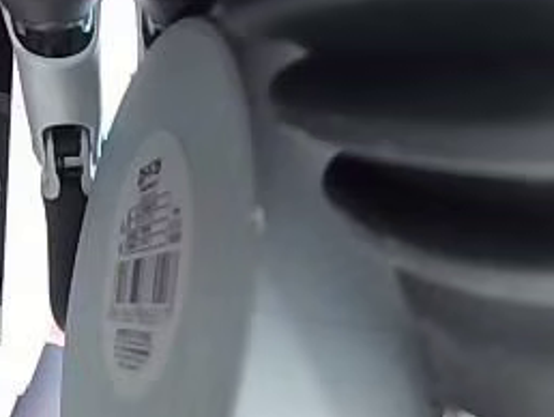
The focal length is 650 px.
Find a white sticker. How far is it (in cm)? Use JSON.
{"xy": [147, 278], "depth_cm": 10.0}
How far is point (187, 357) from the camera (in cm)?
8.5
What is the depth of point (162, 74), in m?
0.102
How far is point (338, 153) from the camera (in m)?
0.065
